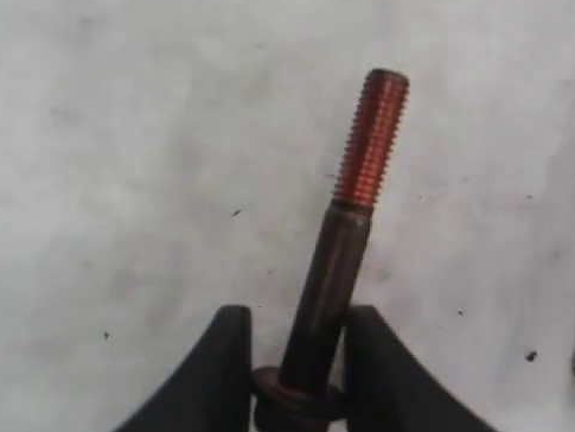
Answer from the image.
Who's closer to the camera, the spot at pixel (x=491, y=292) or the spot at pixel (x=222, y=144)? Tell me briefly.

Closer: the spot at pixel (x=222, y=144)

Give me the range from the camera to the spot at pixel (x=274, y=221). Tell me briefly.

Approximately 176 mm.

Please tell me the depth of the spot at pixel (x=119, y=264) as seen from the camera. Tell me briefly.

Around 173 mm.

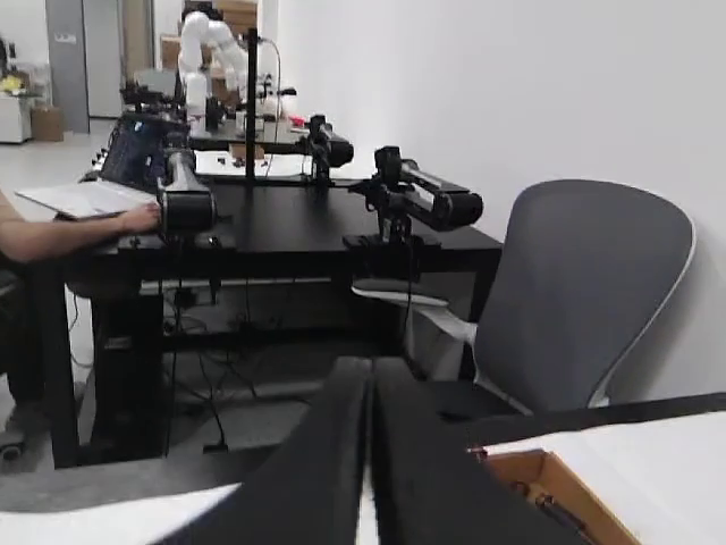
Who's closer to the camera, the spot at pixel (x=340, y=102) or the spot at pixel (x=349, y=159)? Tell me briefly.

Closer: the spot at pixel (x=349, y=159)

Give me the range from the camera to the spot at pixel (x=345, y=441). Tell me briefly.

Approximately 83 mm.

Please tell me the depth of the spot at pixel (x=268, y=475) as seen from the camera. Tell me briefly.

Around 73 mm.

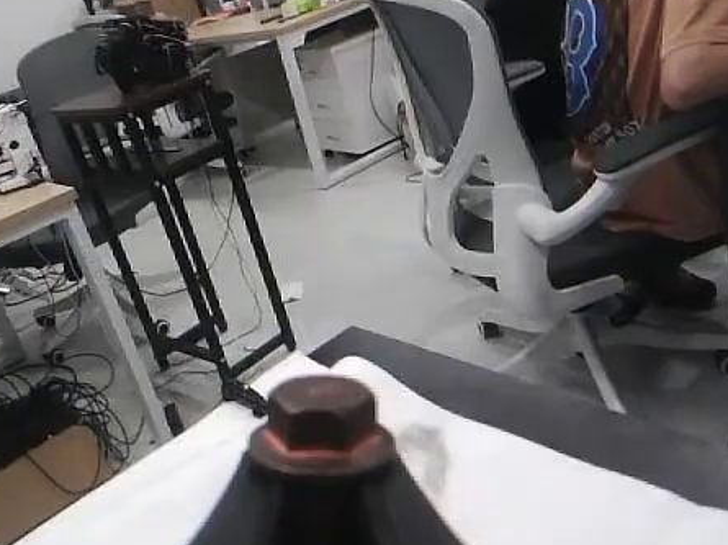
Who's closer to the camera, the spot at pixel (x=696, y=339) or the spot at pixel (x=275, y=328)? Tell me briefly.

Closer: the spot at pixel (x=696, y=339)

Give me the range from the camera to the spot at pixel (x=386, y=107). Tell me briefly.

Approximately 3803 mm.

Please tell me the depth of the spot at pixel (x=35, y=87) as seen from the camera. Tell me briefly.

Around 2466 mm.

